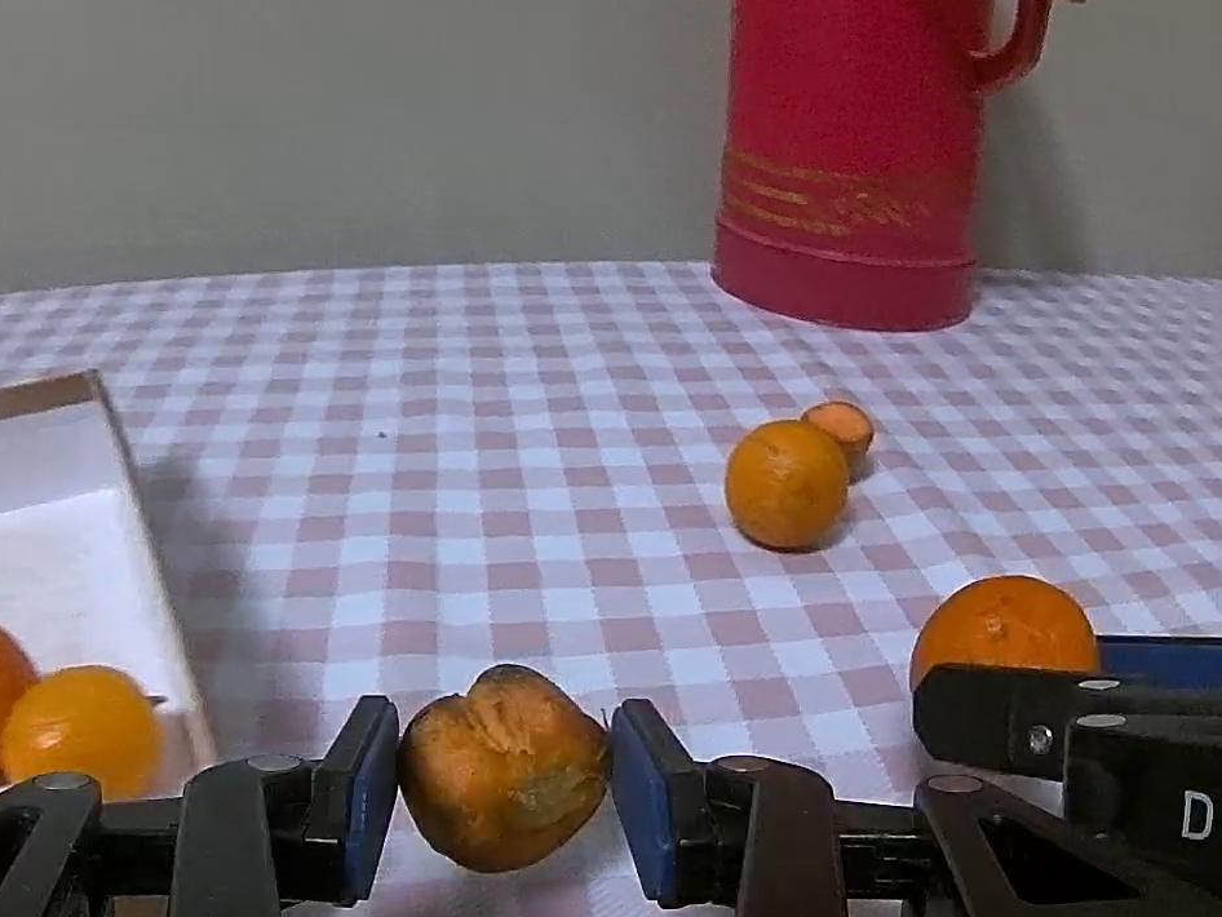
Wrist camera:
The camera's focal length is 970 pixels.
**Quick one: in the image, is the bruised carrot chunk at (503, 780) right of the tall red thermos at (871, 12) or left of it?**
Left.

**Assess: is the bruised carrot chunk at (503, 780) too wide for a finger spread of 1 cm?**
Yep.

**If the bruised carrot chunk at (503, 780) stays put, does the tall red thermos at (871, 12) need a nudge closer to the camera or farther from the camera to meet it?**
Closer.

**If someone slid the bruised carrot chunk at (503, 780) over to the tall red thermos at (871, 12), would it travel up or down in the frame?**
Up.

